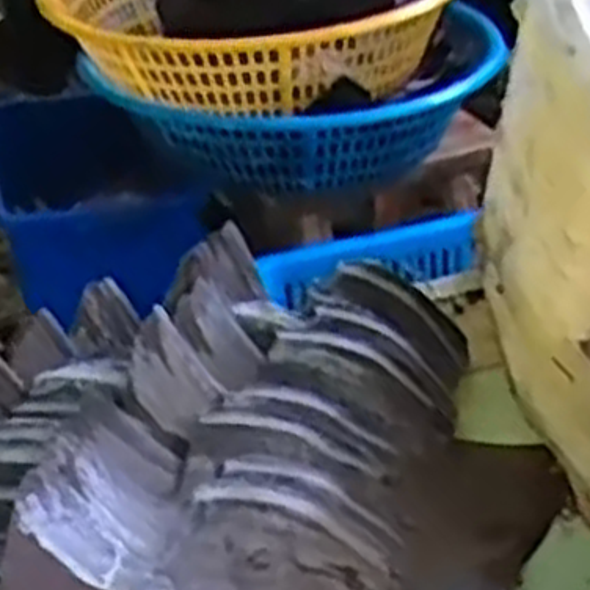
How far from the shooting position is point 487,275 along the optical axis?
0.603m

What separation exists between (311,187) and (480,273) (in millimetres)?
805

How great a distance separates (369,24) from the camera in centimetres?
130.4

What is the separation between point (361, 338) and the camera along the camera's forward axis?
0.566 meters

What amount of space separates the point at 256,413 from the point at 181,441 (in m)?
0.035

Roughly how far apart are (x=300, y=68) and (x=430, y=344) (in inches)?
30.10

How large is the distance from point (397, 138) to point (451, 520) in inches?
36.41

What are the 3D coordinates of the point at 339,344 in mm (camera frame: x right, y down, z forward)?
(21, 24, 557)

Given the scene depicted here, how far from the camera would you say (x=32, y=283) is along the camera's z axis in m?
1.475

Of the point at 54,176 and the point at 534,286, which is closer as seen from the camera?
the point at 534,286

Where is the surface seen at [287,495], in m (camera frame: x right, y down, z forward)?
(-0.003, 0.082, 0.477)

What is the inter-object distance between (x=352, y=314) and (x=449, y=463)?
0.292 feet

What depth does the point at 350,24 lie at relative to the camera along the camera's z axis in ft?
4.343

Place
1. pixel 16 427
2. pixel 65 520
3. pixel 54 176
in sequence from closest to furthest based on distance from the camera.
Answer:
1. pixel 65 520
2. pixel 16 427
3. pixel 54 176

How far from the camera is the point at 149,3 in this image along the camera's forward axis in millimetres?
1548

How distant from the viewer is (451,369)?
0.595 metres

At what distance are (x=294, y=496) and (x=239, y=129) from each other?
35.38 inches

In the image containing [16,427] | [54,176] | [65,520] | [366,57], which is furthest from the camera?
[54,176]

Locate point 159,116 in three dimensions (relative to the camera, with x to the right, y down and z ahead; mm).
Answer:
(-155, -204, 1387)

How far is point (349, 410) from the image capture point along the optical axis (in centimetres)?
53.5

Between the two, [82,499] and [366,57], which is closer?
[82,499]

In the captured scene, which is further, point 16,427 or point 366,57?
point 366,57

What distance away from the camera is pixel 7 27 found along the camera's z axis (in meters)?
1.798
